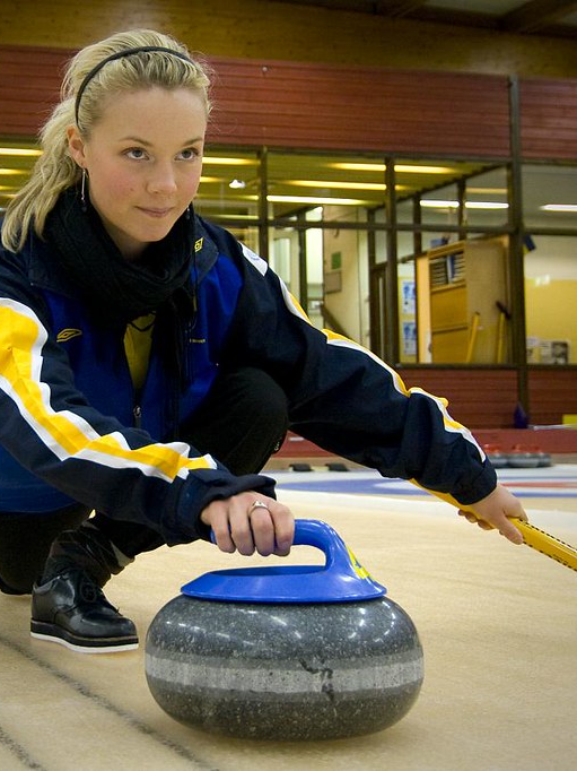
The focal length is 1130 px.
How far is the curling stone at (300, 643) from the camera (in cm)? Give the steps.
Endpoints: (144, 643), (422, 643)
True size ~ 24.3 cm
Size in pixels = 422 - 144 = 278 px
Depth = focal length * true size / size in pixels = 1130 * 24.3 / 278 = 98.8 cm
